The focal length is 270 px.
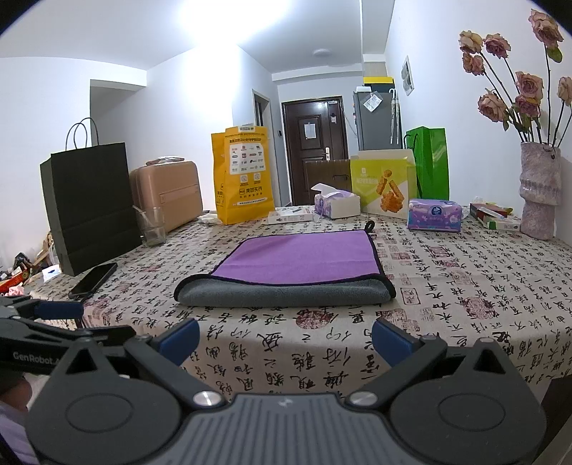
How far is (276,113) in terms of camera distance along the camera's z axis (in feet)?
14.65

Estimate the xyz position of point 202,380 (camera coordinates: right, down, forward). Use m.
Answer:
(-0.116, 0.167, 0.322)

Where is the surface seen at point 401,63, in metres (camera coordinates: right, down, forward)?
(1.205, -2.052, 2.058)

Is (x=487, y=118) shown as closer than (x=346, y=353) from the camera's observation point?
No

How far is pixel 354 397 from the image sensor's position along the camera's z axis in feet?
0.18

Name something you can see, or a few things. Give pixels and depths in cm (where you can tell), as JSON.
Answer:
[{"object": "black bag", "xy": [89, 204], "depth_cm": 55.1}, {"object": "glass", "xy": [152, 225]}]

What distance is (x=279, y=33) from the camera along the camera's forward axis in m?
2.62

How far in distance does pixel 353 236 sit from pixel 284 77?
4.94 meters

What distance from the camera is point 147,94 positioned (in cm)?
290.0

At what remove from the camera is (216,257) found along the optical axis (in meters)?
0.56

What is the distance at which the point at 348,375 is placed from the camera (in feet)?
0.83

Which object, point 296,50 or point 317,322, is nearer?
point 317,322

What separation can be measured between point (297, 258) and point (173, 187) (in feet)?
1.92

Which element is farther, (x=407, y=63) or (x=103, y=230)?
(x=407, y=63)

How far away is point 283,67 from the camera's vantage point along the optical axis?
12.688 ft

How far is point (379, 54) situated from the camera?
2948mm

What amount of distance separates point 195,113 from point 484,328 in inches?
140.83

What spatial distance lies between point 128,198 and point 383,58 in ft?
13.46
